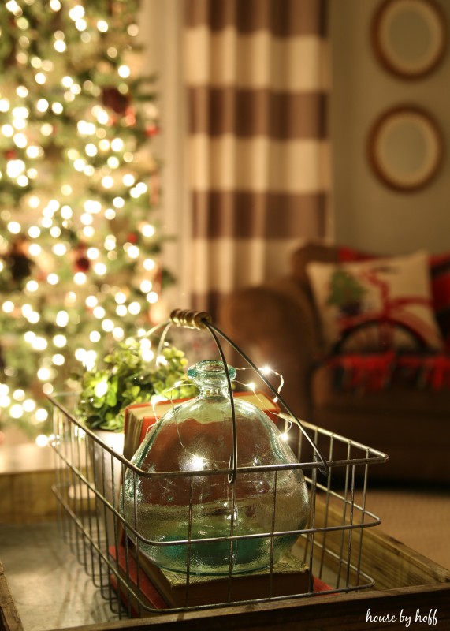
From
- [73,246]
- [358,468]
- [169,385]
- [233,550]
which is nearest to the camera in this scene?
[233,550]

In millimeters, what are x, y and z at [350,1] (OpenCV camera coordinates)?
(660, -1653, 4102)

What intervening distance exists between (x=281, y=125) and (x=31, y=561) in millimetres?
3130

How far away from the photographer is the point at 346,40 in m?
4.12

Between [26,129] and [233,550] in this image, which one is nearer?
[233,550]

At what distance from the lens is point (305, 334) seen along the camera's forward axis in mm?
2896

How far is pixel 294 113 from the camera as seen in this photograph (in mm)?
3855

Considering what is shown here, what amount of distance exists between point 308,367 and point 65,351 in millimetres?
1011

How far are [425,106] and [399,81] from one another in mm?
196

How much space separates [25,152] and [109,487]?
2280 mm

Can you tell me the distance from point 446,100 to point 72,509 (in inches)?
140

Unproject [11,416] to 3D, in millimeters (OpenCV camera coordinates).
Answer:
(-865, 410, 3156)

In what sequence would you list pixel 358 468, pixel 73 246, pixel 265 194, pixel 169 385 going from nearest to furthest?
pixel 169 385 < pixel 358 468 < pixel 73 246 < pixel 265 194

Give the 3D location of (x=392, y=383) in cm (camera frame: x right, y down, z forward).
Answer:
(58, 24, 272)

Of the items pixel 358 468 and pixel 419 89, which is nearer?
pixel 358 468

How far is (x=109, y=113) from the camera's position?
3250mm

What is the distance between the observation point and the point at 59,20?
10.4 feet

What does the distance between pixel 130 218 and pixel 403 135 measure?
1.71 m

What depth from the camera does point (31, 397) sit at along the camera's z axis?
3.18 meters

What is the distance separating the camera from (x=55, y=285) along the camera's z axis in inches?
126

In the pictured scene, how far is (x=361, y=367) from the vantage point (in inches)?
107

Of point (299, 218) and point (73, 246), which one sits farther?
point (299, 218)

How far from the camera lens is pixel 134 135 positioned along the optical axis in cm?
323
